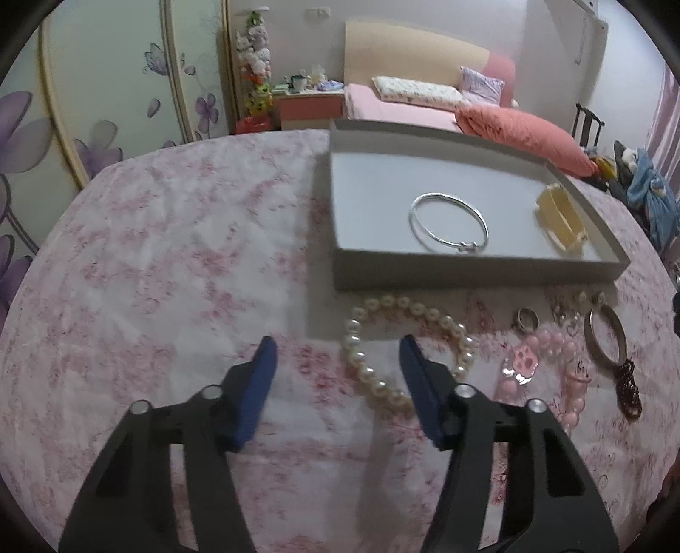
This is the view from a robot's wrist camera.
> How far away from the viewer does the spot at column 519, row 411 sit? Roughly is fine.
It's roughly 6 cm from the lens.
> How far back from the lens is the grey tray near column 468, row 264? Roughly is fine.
Close to 14 cm.
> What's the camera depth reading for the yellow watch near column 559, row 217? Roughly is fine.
19 cm.
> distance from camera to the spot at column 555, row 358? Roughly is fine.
Somewhere near 13 cm.
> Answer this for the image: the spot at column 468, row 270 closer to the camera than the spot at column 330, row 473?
No.
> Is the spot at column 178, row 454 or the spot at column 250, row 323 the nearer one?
The spot at column 178, row 454 sits closer.
